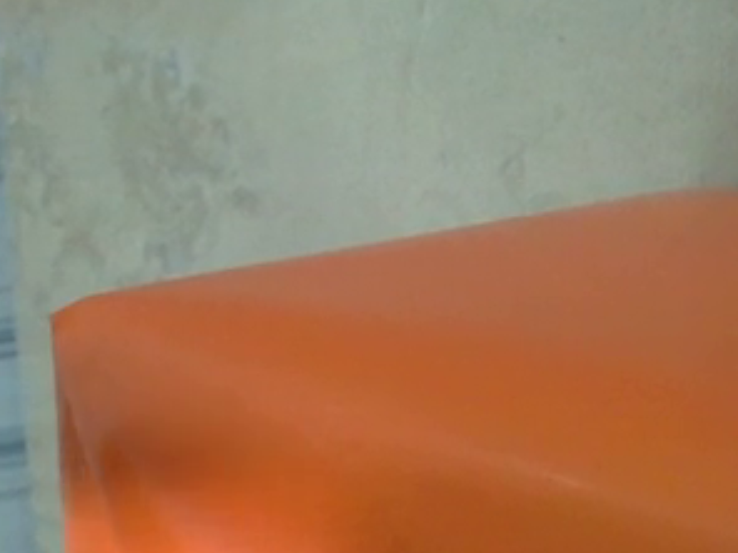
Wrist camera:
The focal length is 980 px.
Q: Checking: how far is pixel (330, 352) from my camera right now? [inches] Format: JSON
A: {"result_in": 3.7}
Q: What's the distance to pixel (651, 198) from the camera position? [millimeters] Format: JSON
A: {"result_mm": 225}
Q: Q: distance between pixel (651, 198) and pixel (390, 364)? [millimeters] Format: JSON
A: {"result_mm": 151}
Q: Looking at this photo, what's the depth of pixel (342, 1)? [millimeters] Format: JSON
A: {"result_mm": 328}
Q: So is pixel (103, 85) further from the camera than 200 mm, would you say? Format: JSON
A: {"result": true}
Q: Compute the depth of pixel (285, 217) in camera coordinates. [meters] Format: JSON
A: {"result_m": 0.363}
